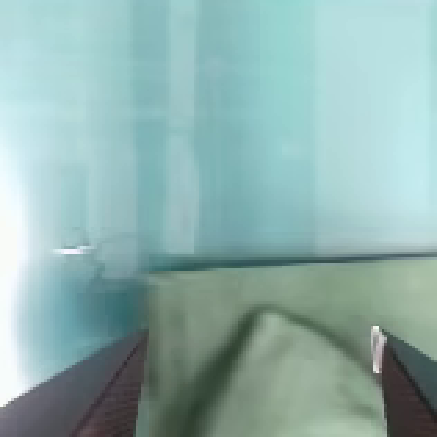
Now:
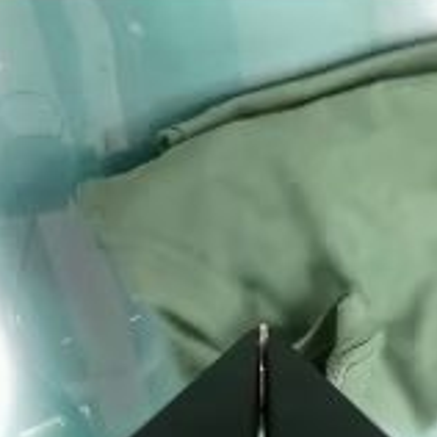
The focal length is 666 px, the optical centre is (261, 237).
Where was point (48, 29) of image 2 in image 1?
[188, 120]
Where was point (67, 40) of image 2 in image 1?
[206, 136]
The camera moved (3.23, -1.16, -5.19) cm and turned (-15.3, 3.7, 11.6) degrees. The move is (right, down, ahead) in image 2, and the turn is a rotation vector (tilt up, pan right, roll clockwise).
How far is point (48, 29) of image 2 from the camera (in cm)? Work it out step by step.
Match in image 1: (188, 120)
Lens distortion: small
With the camera's turn undone = (188, 120) rotated by (15.3, -3.7, -11.6) degrees = (92, -54)
Disparity in y = -54 - 29 = -83 px
Pixels from centre = -54 - 237 = -291 px
Depth = (focal length * move down - pixels from centre * move ahead) / disparity = (666 * (-1.16) - (-291) * (-5.19)) / (-83) = (-772.56 - 1510.29) / (-83) = -2282.85 / (-83) = 27.5 cm
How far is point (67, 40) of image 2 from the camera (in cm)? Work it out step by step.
Match in image 1: (206, 136)
Lens distortion: small
With the camera's turn undone = (206, 136) rotated by (15.3, -3.7, -11.6) degrees = (116, -40)
Disparity in y = -40 - 40 = -80 px
Pixels from centre = -40 - 237 = -277 px
Depth = (focal length * move down - pixels from centre * move ahead) / disparity = (666 * (-1.16) - (-277) * (-5.19)) / (-80) = (-772.56 - 1437.63) / (-80) = -2210.19 / (-80) = 27.6 cm
